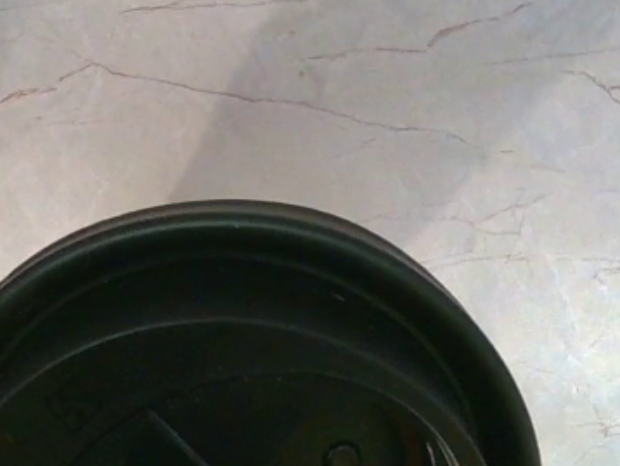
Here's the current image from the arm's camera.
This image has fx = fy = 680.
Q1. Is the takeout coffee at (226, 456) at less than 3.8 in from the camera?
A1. Yes.

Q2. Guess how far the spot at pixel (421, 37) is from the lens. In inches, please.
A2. 7.6 in.

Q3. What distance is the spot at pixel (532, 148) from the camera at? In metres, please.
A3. 0.203 m.

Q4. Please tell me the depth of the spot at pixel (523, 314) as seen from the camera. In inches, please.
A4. 8.4 in.

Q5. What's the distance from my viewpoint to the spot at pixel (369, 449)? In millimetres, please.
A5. 81 mm.

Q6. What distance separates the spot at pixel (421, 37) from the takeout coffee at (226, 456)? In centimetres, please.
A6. 14.4 cm.

